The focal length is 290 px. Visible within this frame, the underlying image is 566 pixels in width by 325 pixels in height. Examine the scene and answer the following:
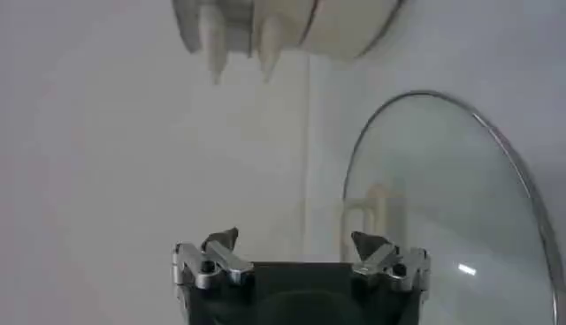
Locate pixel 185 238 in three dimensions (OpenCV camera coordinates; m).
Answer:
(-0.213, 0.170, 0.649)

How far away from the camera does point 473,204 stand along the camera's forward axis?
207 mm

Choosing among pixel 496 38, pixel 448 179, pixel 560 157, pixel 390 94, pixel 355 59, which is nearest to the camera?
pixel 560 157

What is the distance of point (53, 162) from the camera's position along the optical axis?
596 millimetres

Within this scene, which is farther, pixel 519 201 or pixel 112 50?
pixel 112 50

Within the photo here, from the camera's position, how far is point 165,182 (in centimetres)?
63.3

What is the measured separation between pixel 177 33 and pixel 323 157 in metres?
0.401

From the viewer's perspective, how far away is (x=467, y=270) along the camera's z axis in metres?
0.213

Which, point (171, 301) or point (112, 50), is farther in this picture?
point (171, 301)

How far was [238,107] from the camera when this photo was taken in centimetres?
64.4

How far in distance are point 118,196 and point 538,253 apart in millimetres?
673

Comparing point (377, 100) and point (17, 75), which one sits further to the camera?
point (17, 75)

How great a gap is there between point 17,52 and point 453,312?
0.812 m

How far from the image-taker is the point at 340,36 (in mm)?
317

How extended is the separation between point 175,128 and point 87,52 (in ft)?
0.749

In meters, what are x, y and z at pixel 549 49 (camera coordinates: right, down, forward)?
(0.148, -0.062, 0.160)

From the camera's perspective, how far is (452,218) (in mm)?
226

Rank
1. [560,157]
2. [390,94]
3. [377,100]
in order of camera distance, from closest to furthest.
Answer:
[560,157] → [390,94] → [377,100]

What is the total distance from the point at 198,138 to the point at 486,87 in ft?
1.782

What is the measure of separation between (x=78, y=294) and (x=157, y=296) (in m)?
0.164

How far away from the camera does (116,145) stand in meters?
0.612

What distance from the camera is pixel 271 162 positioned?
0.665 meters

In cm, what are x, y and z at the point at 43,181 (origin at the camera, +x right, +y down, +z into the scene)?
(-48.9, 3.9, 59.6)
